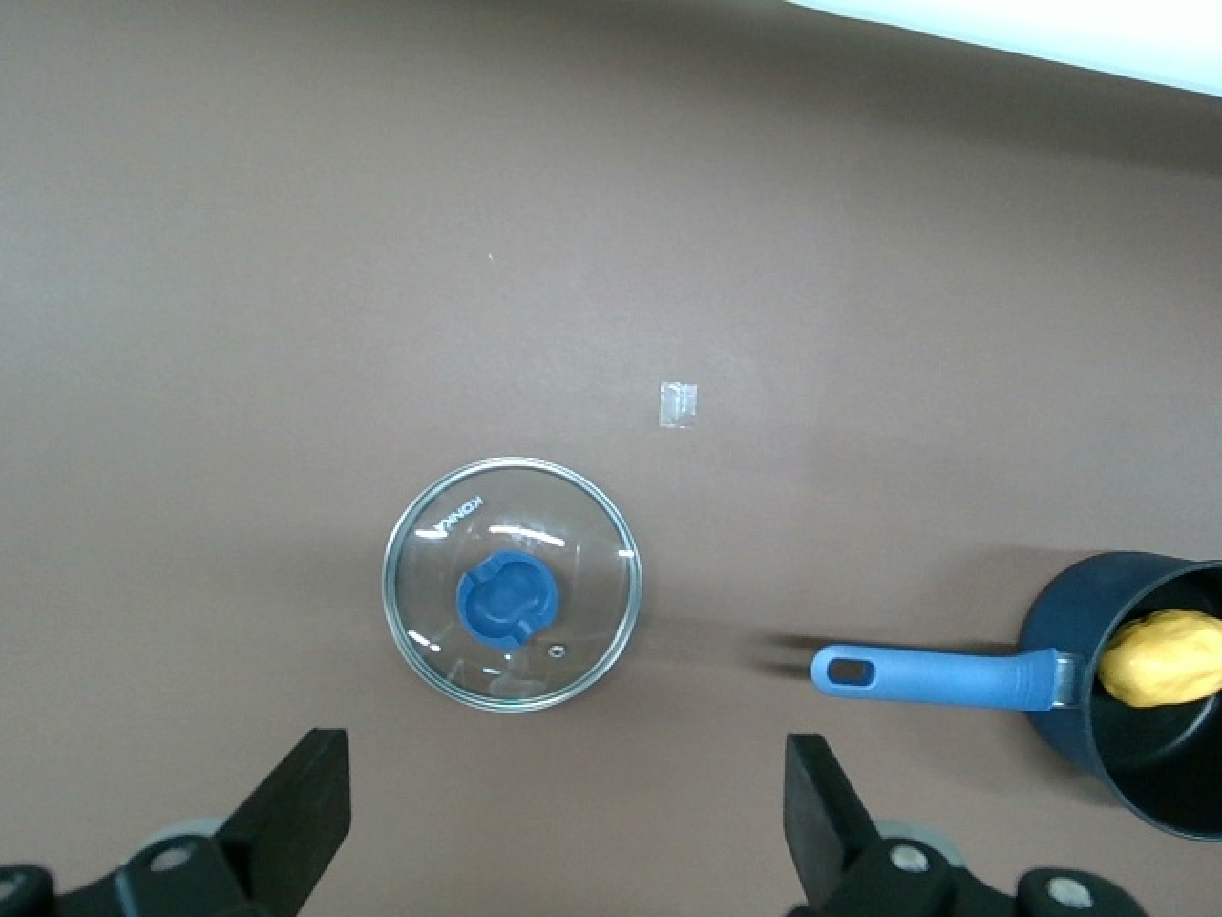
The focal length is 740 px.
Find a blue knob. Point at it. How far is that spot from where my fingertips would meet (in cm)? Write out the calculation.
Where the fingertips would meet: pixel (570, 746), depth ≈ 16.4 cm
Blue knob: pixel (506, 593), depth ≈ 45.0 cm
Ahead = object depth − fingertip depth = 45.0 − 16.4 = 28.6 cm
Right of the fingertips ≈ -5.6 cm
Down from the fingertips ≈ 1.4 cm
Distance = √(ahead² + right² + down²) = √(28.6² + (-5.6)² + 1.4²) = 29.2 cm
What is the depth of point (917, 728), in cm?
51.4
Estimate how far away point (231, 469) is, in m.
0.488
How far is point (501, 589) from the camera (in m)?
0.449
